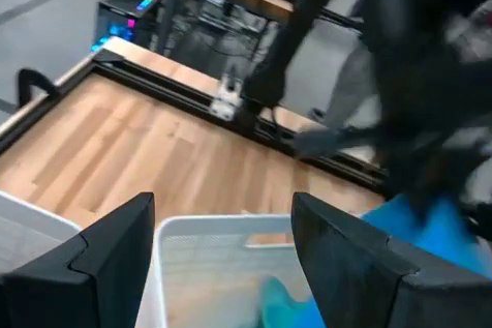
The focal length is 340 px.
I want to know the distance between the gripper fingertips and the turquoise garment near 443,237. Use inches.
~8.2 inches
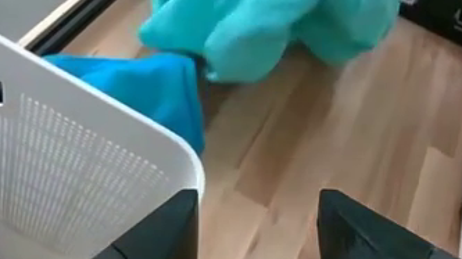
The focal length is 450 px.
I want to know the distance between the gripper fingertips and the bright blue garment near 150,82. Use inches.
~12.9 inches
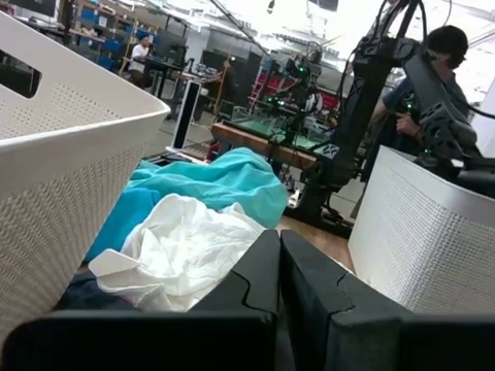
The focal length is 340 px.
I want to know the distance between the gripper fingertips and the bright blue garment near 139,199. Use inches.
~14.6 inches
